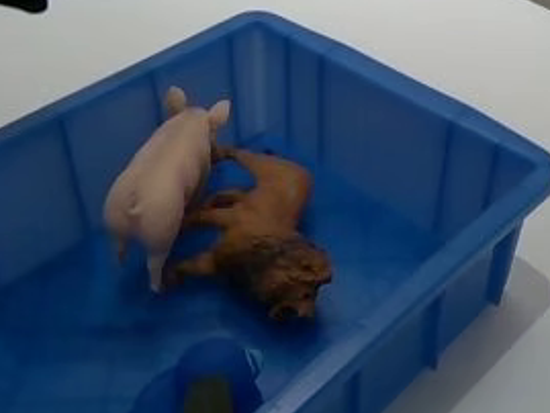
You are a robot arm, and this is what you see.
**Question:** Which one is less deep in the scene, the brown doll at pixel (262, 236) or the spot at (260, 66)?
**Answer:** Between the brown doll at pixel (262, 236) and the spot at (260, 66), the one closer to the camera is the brown doll at pixel (262, 236).

**Question:** Along the viewing direction, how far away is the pink doll at pixel (162, 189)? Answer in mm. Roughly is fine.
**Answer:** Along the camera's viewing axis, the pink doll at pixel (162, 189) is 323 mm out.

**Question:** Which is farther from the spot the photo was taken from, the spot at (109, 395) or the spot at (301, 203)?
**Answer:** Out of the spot at (109, 395) and the spot at (301, 203), the one further from the camera is the spot at (301, 203).

**Question:** Quick one: depth of the spot at (313, 319)? Answer in mm. Roughly is fine.
**Answer:** In this image, the depth of the spot at (313, 319) is roughly 344 mm.

**Question:** i need the depth for the box at pixel (399, 115)
Answer in mm. Roughly is fine.
**Answer:** From where the picture was taken, the box at pixel (399, 115) is about 358 mm away.

**Question:** Taking depth into account, what's the distance between the box at pixel (399, 115) and the pink doll at pixel (162, 189)? Answer in mm. Roughly is fine.
**Answer:** distance from the box at pixel (399, 115) to the pink doll at pixel (162, 189) is roughly 111 mm

**Question:** How far from the camera would you say the spot at (5, 240) is? Answer in mm. Roughly is fine.
**Answer:** Relative to the camera, the spot at (5, 240) sits at a depth of 345 mm.

**Question:** dist the brown doll at pixel (262, 236) to the spot at (289, 232)? Answer in mm. Roughly is fine.
**Answer:** In the real scene, the brown doll at pixel (262, 236) and the spot at (289, 232) are separated by 17 mm, point to point.

